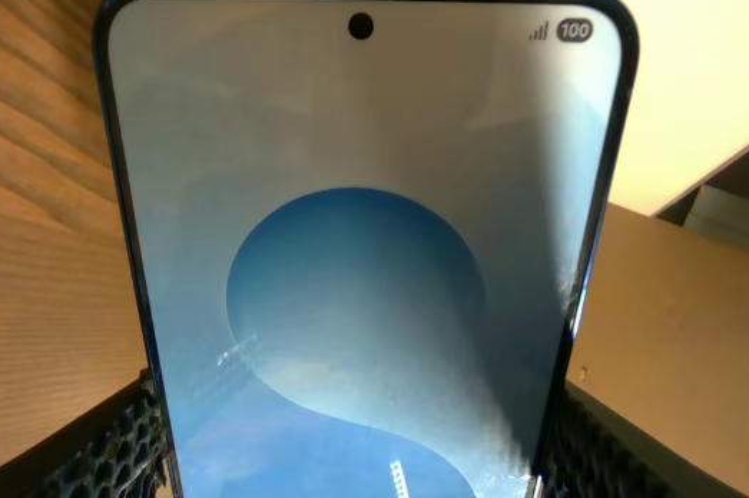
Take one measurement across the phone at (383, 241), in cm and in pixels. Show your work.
Real size ≈ 7.4 cm
Opposite edges: (128, 241), (595, 241)
Size in the image = 595 - 128 = 467 px
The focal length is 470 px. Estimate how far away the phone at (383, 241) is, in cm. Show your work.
Depth = focal length × real size / size in the image = 470 × 7.4 / 467 = 7.4 cm
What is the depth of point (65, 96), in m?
0.196
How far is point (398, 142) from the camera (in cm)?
6.8
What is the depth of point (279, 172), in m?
0.071
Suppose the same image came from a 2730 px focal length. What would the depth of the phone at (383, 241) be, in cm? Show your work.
Depth = focal length × real size / size in the image = 2730 × 7.4 / 467 = 43.3 cm
